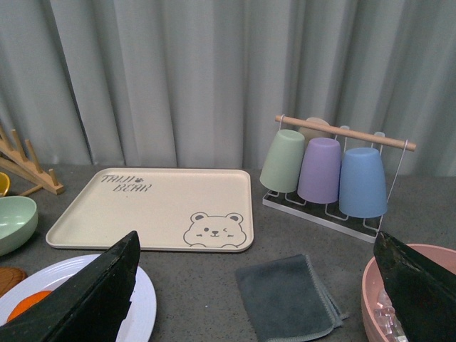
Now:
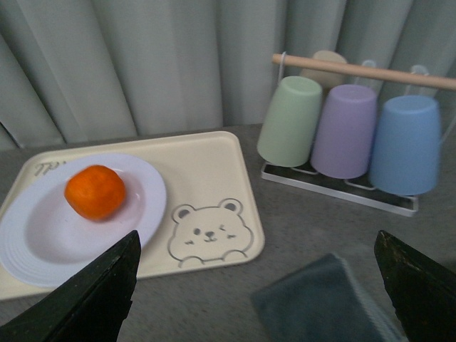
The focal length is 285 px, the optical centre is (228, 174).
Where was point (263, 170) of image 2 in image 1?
[263, 197]
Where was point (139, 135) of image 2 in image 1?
[178, 166]
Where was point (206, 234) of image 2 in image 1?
[212, 231]
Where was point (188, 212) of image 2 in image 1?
[202, 217]
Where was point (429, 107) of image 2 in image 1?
[372, 153]
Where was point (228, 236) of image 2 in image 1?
[228, 235]
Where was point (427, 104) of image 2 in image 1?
[371, 151]
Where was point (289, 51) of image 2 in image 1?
[296, 117]
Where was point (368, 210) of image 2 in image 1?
[340, 234]
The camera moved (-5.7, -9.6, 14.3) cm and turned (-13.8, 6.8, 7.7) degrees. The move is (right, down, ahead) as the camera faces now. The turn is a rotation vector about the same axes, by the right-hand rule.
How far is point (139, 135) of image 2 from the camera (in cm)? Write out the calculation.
Match in image 1: (178, 166)
Lens distortion: small
With the camera's turn undone = (178, 166) rotated by (13.8, -6.8, -7.7) degrees = (134, 104)
Disparity in y = 104 − 135 = -31 px
Pixels from centre = 104 − 174 = -70 px
Depth = (focal length × move down − pixels from centre × move ahead) ÷ disparity = (285 × (-9.6) − (-70) × 14.3) ÷ (-31) = (-2736 − (-1001)) ÷ (-31) = -1735 ÷ (-31) = 56.0 cm
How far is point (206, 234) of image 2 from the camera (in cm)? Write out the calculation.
Match in image 1: (212, 231)
Lens distortion: small
With the camera's turn undone = (212, 231) rotated by (13.8, -6.8, -7.7) degrees = (181, 166)
Disparity in y = 166 − 234 = -68 px
Pixels from centre = 166 − 174 = -8 px
Depth = (focal length × move down − pixels from centre × move ahead) ÷ disparity = (285 × (-9.6) − (-8) × 14.3) ÷ (-68) = (-2736 − (-114.4)) ÷ (-68) = -2621.6 ÷ (-68) = 38.6 cm
